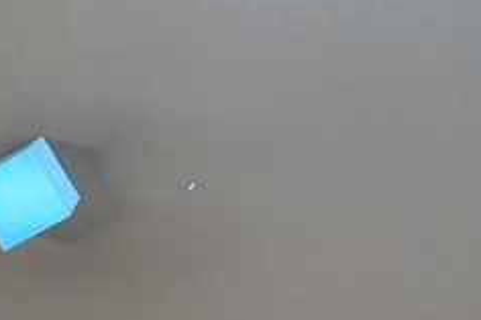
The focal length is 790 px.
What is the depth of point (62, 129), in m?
0.647
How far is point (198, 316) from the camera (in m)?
0.673
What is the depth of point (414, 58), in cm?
63.3
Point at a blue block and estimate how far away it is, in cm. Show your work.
Location: (23, 196)
Edges: (2, 157), (45, 231)
Size in the image = sqrt((45 - 2)^2 + (231 - 157)^2) = 86 px
Real size: about 6.5 cm
Distance = focal length * real size / size in the image = 790 * 6.5 / 86 = 59.7 cm
